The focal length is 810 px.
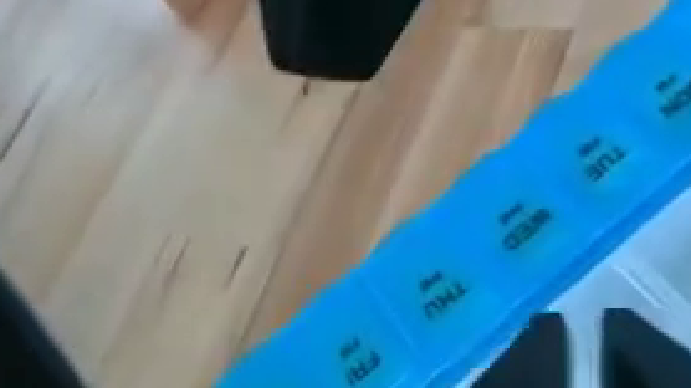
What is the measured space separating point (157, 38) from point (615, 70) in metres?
0.248

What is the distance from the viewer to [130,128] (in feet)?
1.227

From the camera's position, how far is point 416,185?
276 millimetres

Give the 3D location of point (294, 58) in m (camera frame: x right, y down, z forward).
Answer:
(-0.006, -0.018, 0.113)

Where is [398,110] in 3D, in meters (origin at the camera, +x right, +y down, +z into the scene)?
(0.020, -0.031, 0.299)

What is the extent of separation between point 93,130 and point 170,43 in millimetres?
52

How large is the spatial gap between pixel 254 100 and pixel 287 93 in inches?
0.63

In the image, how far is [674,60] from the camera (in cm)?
20.8

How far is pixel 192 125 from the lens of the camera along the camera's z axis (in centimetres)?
35.4

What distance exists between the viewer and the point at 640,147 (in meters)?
0.201

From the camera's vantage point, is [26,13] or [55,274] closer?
[55,274]

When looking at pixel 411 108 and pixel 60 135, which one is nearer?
pixel 411 108

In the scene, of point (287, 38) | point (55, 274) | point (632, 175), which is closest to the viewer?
point (287, 38)

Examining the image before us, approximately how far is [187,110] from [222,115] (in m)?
0.020

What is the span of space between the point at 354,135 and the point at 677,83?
0.131m

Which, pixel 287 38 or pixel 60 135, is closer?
pixel 287 38

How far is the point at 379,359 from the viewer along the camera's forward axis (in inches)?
8.33

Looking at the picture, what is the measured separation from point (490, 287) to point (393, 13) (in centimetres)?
11.1

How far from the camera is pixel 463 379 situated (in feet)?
0.642

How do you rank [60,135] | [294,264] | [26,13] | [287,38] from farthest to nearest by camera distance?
[26,13], [60,135], [294,264], [287,38]

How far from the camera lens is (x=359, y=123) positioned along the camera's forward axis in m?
0.306

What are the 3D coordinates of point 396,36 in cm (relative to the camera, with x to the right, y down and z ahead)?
(0.7, -2.1, 11.1)

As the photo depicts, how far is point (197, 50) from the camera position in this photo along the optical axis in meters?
0.382
